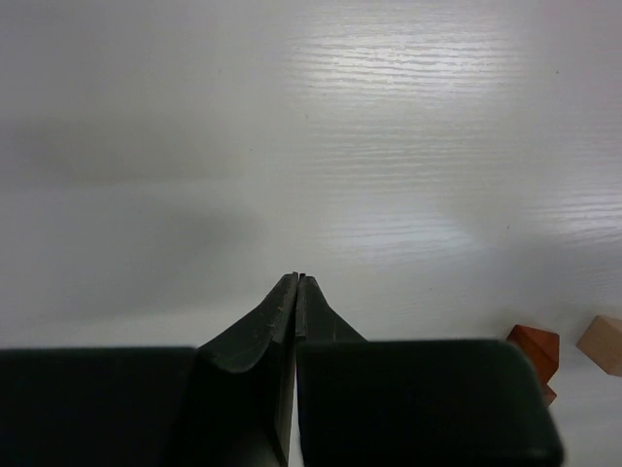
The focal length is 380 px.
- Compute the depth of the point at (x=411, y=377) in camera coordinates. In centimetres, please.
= 3.2
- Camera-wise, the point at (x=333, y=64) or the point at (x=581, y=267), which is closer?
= point at (x=333, y=64)
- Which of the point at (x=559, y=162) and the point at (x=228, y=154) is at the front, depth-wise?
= point at (x=228, y=154)
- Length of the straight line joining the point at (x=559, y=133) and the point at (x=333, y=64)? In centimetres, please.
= 13.3
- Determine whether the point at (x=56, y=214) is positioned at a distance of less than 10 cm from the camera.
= No.
